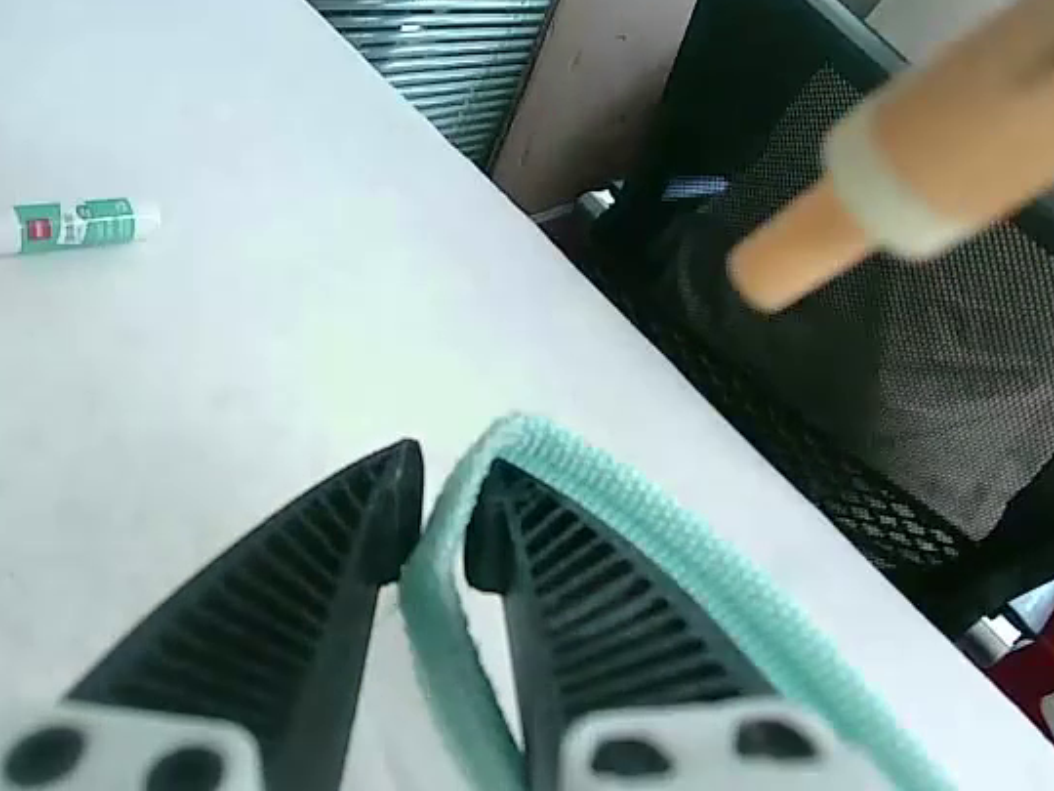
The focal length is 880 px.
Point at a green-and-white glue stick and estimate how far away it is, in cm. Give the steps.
Pixel: (92, 223)
Edge pixels: (56, 201), (61, 249)
Size in pixels = √((61 - 56)² + (249 - 201)²) = 48 px
Physical size ≈ 1.6 cm
Depth = focal length × physical size / size in pixels = 880 × 1.6 / 48 = 29.3 cm
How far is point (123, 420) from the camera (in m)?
0.267
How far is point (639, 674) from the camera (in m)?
0.088
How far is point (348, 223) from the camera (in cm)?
34.2
